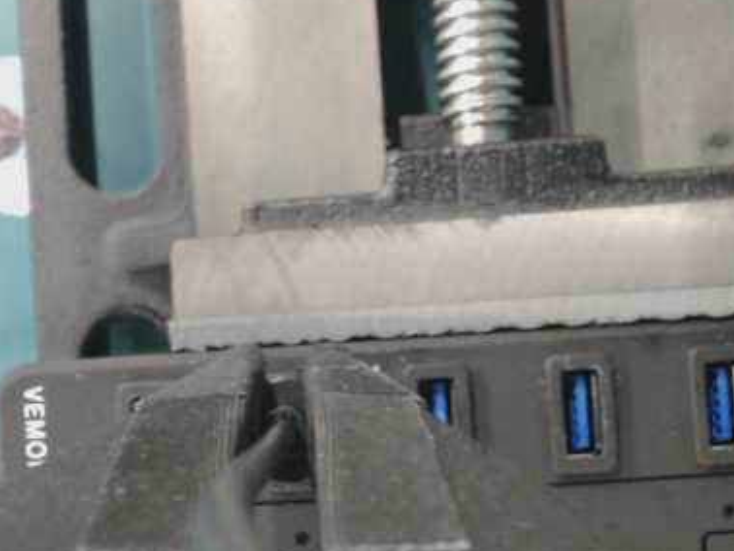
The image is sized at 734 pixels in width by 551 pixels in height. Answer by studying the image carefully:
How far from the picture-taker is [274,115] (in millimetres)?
212

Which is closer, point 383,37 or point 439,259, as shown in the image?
point 439,259

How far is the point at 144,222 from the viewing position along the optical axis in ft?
0.748

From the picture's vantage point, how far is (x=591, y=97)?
215 millimetres

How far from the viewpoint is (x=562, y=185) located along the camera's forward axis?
194 millimetres

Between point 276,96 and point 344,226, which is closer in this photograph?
point 344,226

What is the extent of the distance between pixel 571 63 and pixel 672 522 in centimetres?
7.8

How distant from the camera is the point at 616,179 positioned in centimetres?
19.6

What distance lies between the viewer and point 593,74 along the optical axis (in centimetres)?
21.5

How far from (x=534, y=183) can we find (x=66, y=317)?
89 millimetres

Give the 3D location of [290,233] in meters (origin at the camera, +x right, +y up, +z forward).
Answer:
(-0.011, 0.006, 0.189)

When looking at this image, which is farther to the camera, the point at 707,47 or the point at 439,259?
the point at 707,47

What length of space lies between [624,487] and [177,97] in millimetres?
106

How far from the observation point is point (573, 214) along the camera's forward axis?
19.0cm

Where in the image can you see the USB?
(288, 421)

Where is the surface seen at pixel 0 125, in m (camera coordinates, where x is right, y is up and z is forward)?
(-0.069, 0.029, 0.239)

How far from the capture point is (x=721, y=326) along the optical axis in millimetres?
188

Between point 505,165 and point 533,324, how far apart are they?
25 millimetres
